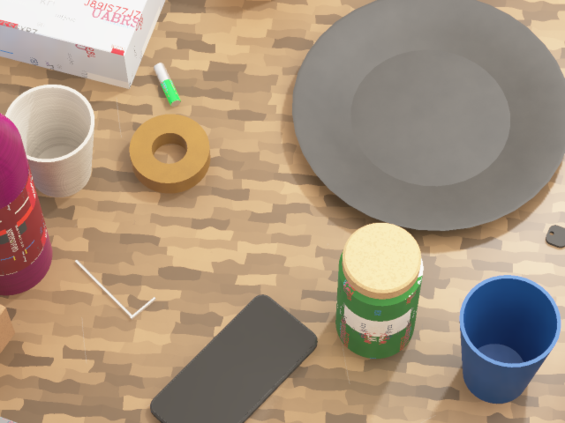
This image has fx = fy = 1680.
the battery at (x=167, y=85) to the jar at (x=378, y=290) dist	1 ft
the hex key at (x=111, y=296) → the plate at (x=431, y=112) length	1 ft
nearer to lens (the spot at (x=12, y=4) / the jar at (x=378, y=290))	the jar at (x=378, y=290)
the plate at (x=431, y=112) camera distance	5 ft
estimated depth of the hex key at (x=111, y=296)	5 ft
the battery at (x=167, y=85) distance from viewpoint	5 ft
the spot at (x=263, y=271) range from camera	5 ft
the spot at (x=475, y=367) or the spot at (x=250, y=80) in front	the spot at (x=475, y=367)
